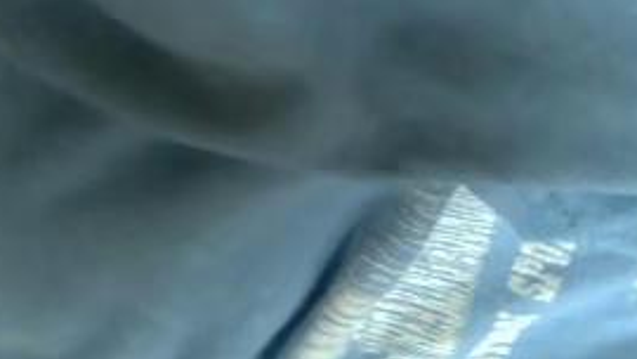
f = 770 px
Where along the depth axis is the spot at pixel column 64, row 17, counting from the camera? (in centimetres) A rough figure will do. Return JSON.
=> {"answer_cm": 16}
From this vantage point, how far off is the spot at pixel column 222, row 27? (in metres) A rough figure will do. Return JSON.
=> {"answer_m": 0.16}
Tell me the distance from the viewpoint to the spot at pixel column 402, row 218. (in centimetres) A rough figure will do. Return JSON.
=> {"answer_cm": 19}
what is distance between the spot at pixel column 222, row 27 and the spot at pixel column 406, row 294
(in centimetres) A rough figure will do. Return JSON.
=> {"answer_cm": 9}
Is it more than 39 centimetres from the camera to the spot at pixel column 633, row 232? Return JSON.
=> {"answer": false}
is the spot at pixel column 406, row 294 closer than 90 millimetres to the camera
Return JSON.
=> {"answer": false}
